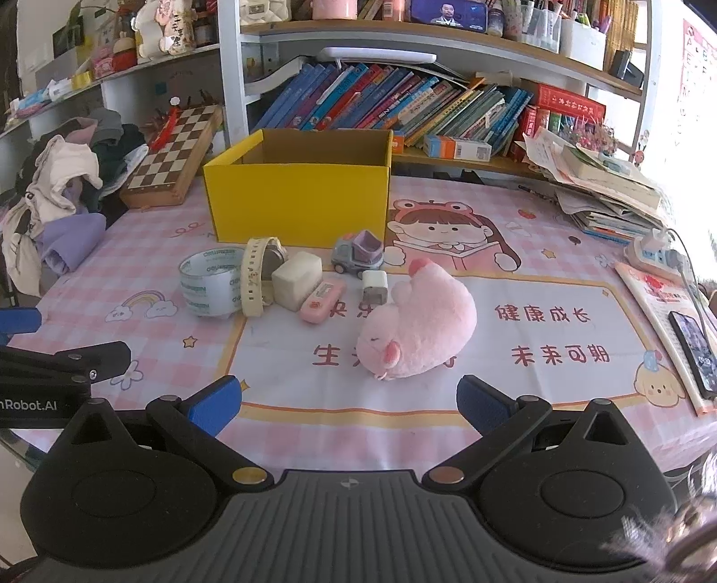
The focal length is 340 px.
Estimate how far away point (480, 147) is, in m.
0.636
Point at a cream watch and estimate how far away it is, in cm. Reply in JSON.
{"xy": [258, 274], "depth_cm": 30.6}
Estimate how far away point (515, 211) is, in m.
0.554
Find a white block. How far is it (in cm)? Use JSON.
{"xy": [297, 280], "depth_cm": 33.0}
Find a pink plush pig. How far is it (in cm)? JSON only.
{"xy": [421, 330], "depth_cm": 25.3}
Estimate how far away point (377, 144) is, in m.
0.529
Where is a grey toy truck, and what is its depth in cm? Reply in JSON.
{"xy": [359, 254], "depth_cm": 37.8}
